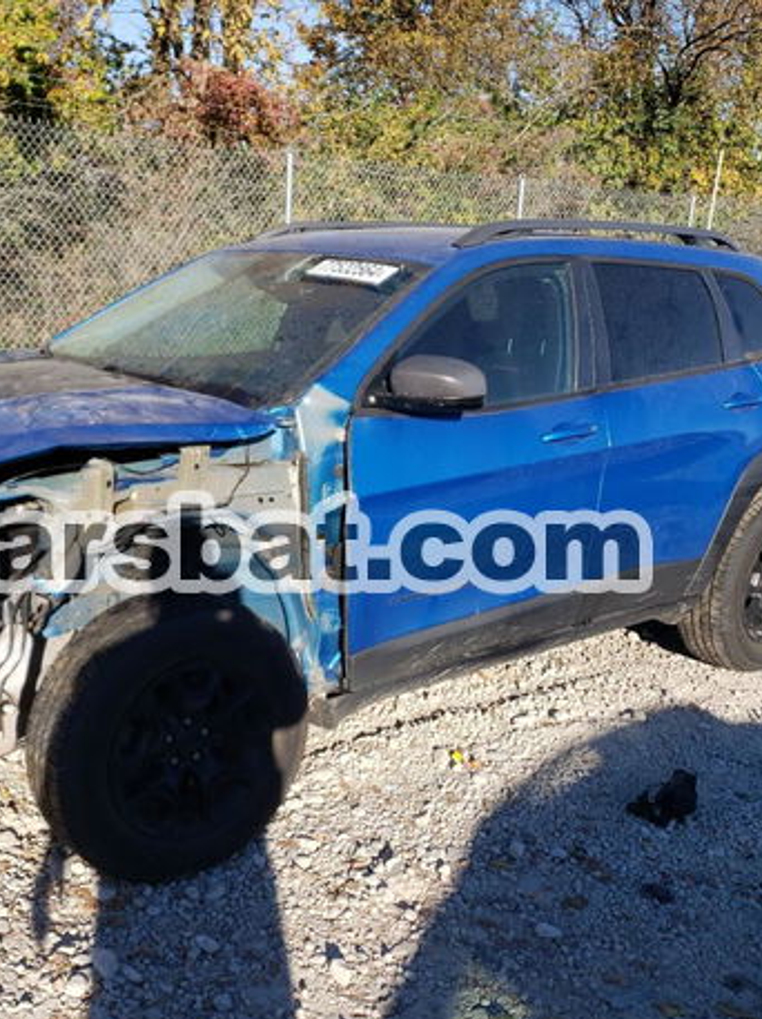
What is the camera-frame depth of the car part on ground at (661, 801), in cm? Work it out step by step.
Edge pixels: (631, 815), (695, 773)
Actual span across the line of sight ≈ 25.3 cm
Span in the image = √((695 − 631)² + (815 − 773)²) = 77 px
Focal length ≈ 1110 px
Distance from the camera = focal length × actual span ÷ span in the image = 1110 × 25.3 ÷ 77 = 364.7 cm
